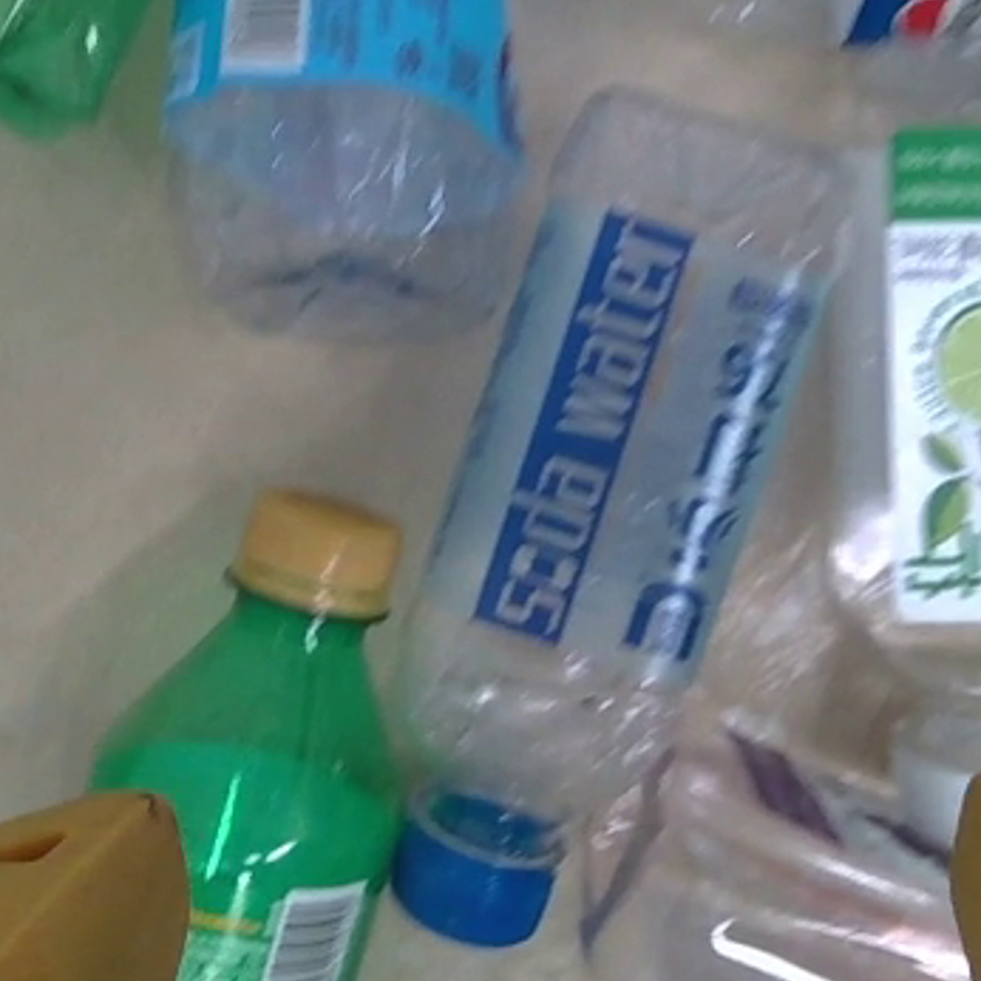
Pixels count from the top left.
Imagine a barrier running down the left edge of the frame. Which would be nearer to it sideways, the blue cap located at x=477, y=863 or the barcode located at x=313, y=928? the barcode
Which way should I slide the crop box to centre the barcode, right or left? left
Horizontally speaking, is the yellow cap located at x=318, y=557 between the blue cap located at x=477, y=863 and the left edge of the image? yes
